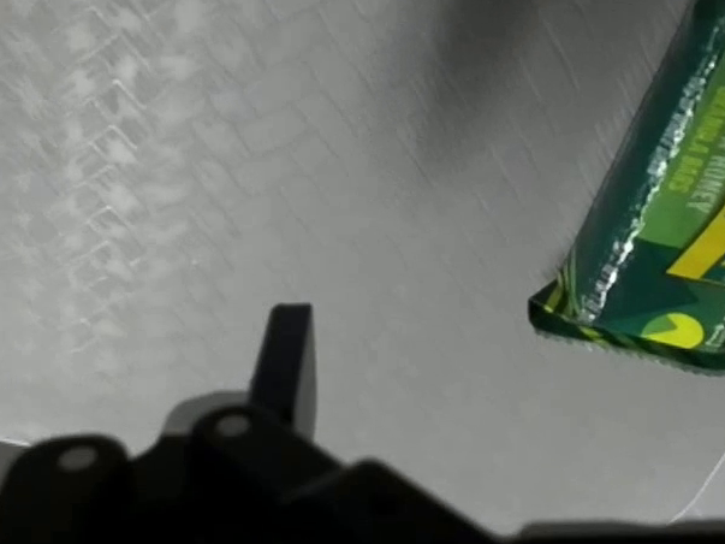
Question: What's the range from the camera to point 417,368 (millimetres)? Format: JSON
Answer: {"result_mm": 252}

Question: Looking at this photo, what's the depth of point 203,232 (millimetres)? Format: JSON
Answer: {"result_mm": 228}

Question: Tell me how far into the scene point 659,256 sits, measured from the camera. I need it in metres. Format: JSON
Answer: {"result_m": 0.196}

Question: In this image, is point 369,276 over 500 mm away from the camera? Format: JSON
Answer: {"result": false}

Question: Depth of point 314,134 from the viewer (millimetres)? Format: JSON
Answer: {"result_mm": 208}

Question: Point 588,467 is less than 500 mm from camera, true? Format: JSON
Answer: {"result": true}

